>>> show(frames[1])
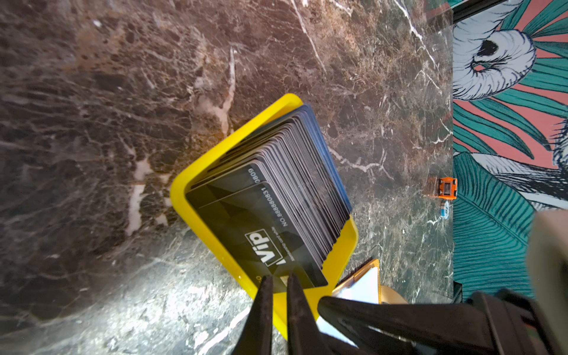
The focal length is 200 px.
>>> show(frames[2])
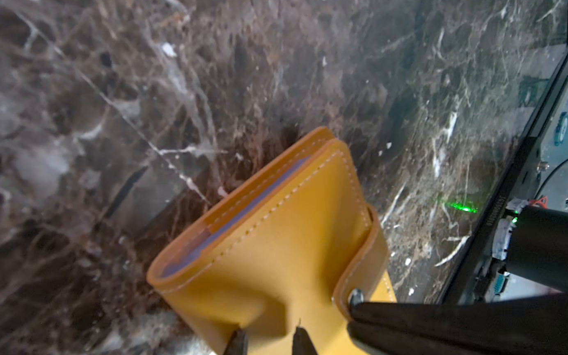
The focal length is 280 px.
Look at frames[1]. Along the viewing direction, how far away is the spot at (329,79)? 213 mm
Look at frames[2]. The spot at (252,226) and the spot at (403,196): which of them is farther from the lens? the spot at (403,196)
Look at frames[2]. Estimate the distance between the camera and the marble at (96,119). 69 mm
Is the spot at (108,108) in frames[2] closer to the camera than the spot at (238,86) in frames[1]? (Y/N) Y
